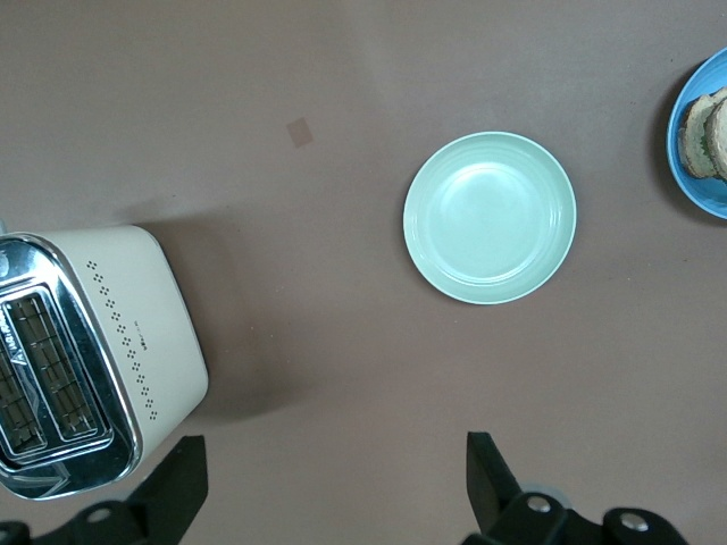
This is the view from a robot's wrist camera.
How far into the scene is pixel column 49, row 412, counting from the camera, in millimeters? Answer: Pixel column 49, row 412 sits about 407 millimeters away.
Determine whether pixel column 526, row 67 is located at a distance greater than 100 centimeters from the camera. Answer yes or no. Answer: no
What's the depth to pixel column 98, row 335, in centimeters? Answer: 39.3 centimeters, roughly.
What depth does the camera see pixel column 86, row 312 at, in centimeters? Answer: It's roughly 39.0 centimeters from the lens.
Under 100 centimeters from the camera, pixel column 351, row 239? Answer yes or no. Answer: yes
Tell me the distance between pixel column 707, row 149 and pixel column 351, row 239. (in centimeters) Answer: Estimated: 41.7 centimeters.
